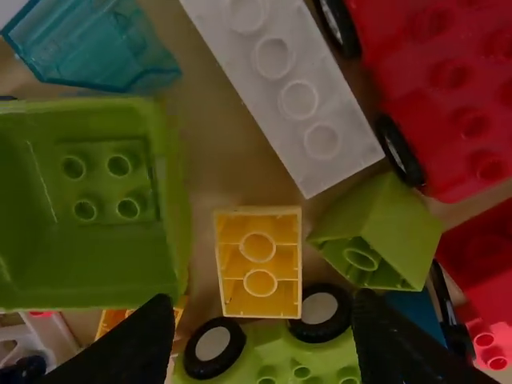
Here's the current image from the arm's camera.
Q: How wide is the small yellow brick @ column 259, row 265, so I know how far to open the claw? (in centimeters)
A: 3 cm
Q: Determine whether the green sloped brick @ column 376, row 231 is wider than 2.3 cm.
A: yes
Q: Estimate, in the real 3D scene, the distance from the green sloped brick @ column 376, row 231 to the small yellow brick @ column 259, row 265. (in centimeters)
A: 5 cm
